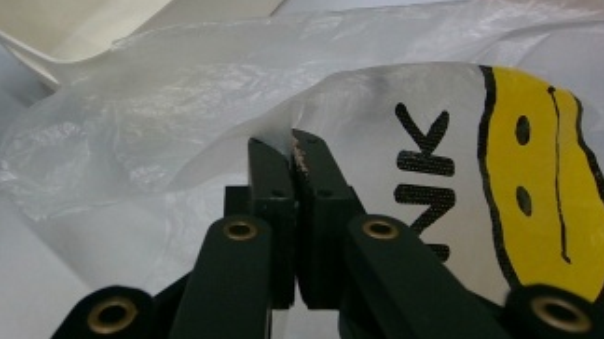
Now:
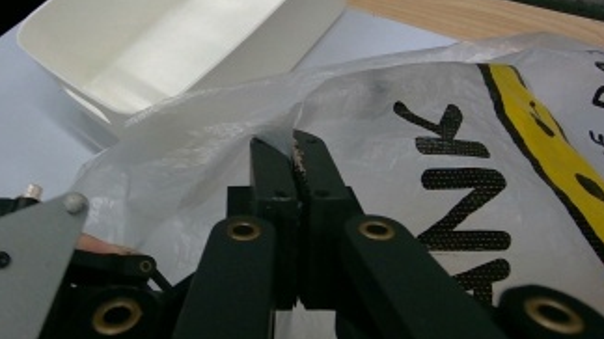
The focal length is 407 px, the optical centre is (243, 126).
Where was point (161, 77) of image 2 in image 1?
hidden
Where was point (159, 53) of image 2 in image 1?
[123, 20]
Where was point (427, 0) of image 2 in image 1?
out of view
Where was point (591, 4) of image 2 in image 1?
out of view
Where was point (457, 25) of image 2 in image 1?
out of view
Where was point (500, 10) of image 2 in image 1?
out of view
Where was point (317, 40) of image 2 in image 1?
out of view
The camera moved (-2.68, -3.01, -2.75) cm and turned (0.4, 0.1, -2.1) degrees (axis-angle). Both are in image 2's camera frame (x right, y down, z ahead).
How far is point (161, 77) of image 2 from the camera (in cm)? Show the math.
In image 1: hidden, so can't triangulate
Depth by eye ≈ 41.1 cm
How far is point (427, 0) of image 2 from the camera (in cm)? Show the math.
In image 1: out of view, so can't triangulate
Depth by eye ≈ 42.6 cm
